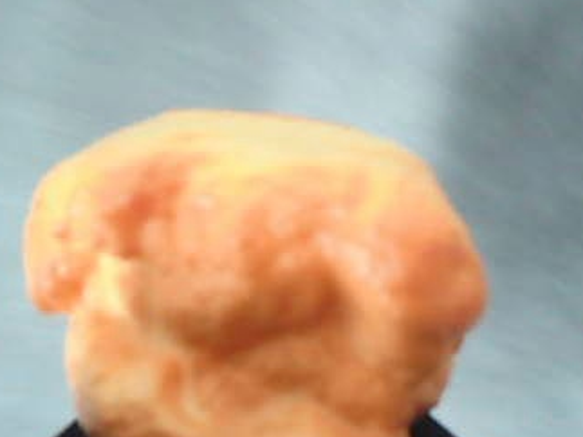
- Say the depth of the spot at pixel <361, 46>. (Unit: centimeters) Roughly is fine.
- Depth: 23 centimeters.
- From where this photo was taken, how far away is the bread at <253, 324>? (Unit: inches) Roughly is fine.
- Roughly 3 inches.
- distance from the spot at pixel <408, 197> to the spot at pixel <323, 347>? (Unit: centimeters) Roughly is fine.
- Estimated: 2 centimeters.
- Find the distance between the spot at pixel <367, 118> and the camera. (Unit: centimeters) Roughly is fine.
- 23 centimeters, roughly.
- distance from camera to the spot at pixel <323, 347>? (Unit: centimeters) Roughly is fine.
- Maybe 8 centimeters.
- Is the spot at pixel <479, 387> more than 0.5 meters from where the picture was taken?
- no
